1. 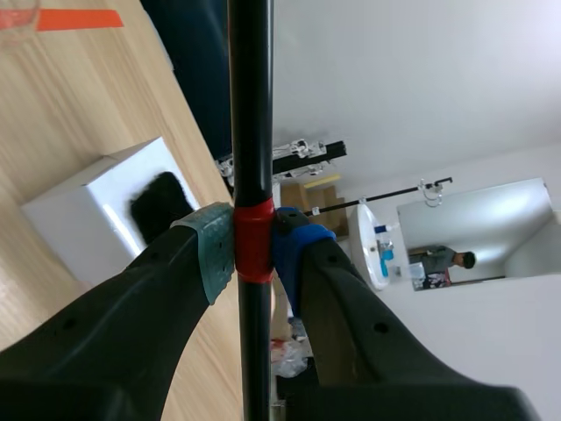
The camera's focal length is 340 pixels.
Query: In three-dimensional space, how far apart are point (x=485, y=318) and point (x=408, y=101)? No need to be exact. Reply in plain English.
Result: roughly 1.5 m
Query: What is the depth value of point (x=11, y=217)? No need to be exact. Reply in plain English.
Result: 0.3 m, roughly.
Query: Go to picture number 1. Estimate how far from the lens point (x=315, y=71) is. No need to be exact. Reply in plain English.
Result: Approximately 1.5 m.
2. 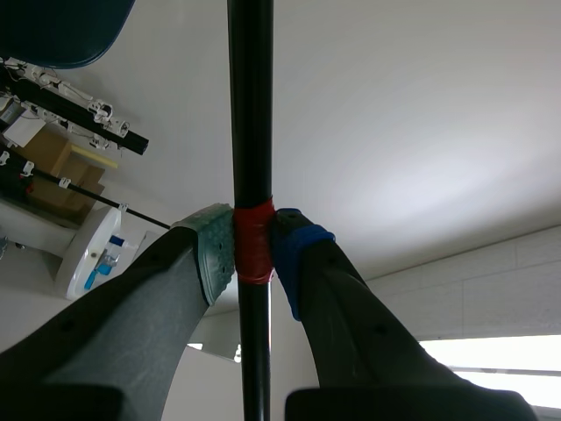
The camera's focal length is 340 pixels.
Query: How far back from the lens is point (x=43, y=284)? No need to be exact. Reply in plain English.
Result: Approximately 2.0 m.
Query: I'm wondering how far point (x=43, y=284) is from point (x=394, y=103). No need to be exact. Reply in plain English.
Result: It comes to 2.2 m.
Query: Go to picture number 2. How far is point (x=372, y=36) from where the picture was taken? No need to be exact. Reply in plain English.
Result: Estimated at 1.0 m.
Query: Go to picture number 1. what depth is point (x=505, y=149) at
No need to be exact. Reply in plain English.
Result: Roughly 2.2 m.
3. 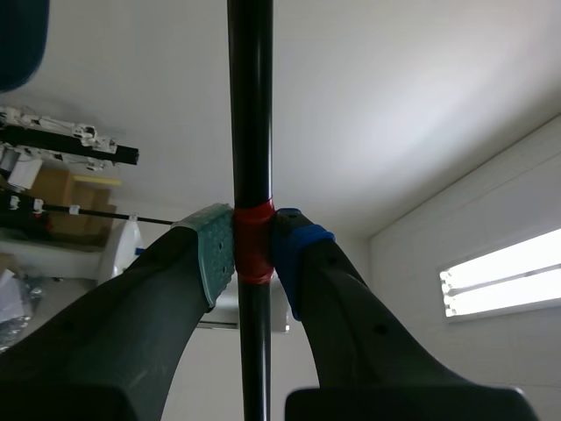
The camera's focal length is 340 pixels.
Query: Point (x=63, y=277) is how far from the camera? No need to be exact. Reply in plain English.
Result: It's about 2.0 m away.
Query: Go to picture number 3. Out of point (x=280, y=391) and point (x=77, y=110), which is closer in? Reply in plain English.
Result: I'd say point (x=77, y=110).
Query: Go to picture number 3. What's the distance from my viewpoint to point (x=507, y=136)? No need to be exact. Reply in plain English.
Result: Roughly 1.6 m from the viewpoint.
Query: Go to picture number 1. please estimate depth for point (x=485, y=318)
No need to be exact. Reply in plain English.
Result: 2.2 m or so.
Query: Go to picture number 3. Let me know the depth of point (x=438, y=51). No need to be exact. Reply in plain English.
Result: Estimated at 1.2 m.
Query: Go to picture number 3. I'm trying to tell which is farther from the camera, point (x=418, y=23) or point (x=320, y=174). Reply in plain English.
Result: Point (x=320, y=174).
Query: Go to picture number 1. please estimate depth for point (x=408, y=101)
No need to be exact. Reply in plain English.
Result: Point (x=408, y=101) sits about 1.7 m away.
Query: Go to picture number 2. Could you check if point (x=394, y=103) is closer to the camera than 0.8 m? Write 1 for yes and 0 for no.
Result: 0
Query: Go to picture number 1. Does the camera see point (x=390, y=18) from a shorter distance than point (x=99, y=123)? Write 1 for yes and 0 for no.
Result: 0
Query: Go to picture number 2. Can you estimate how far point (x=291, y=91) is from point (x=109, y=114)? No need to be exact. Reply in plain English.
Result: Close to 0.8 m.
